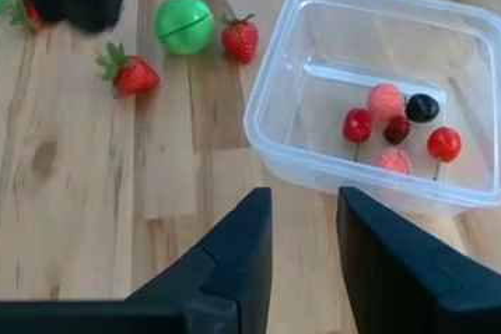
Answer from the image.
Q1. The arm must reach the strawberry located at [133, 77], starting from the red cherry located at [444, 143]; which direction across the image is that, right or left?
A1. left

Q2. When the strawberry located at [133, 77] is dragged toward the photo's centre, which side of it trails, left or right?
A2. left

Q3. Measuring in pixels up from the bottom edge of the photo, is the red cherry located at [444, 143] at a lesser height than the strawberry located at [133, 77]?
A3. yes

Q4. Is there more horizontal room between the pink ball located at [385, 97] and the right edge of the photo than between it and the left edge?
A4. no

